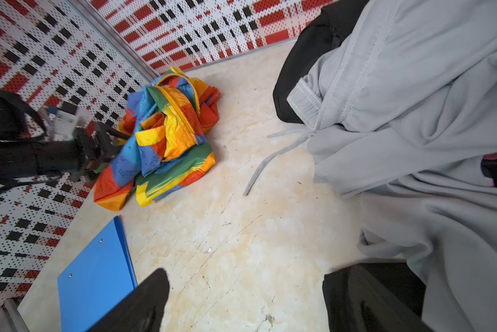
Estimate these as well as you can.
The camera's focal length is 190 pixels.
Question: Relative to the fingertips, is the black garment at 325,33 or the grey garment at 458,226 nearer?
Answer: The grey garment

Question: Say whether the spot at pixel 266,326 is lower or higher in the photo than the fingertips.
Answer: Lower

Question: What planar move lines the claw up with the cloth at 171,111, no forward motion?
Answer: 15.9 centimetres to the left, then 1.7 centimetres up

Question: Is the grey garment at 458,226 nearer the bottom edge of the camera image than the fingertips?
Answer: No

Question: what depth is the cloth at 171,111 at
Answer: Approximately 35.5 centimetres

